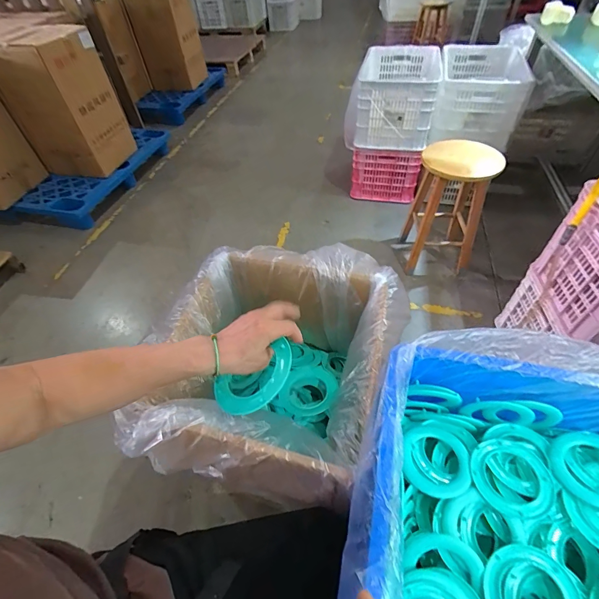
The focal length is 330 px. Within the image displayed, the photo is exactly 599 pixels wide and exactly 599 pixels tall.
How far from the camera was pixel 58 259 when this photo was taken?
5.744 ft

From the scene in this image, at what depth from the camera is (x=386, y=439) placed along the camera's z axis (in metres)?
0.427

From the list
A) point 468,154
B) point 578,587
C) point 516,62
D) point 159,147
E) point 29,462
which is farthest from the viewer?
point 159,147

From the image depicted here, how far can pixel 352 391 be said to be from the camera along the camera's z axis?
0.558 m

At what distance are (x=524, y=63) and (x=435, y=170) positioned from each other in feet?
3.017

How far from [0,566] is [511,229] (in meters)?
2.323

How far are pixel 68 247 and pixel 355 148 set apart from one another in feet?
5.413

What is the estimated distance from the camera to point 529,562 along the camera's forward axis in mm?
435

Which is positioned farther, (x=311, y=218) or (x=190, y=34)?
(x=190, y=34)

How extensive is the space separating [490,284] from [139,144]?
2.151m

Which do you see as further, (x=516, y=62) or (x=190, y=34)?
(x=190, y=34)

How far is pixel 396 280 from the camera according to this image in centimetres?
69.4

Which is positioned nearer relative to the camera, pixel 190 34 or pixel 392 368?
pixel 392 368

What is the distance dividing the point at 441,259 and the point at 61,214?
77.36 inches

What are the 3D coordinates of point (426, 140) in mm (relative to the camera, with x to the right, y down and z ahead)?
(599, -750, 1577)

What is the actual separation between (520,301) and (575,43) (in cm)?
113.2

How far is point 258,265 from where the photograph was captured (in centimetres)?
73.5

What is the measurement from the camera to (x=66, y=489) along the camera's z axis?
1.008 m

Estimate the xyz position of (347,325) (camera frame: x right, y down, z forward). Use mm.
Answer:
(113, 61, 786)

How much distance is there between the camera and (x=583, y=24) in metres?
1.338

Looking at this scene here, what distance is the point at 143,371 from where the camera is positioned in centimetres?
35.0

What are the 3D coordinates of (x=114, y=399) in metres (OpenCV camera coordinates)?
(-0.196, 0.106, 0.355)

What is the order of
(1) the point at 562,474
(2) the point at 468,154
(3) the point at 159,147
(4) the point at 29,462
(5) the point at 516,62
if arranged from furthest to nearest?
(3) the point at 159,147, (5) the point at 516,62, (2) the point at 468,154, (4) the point at 29,462, (1) the point at 562,474
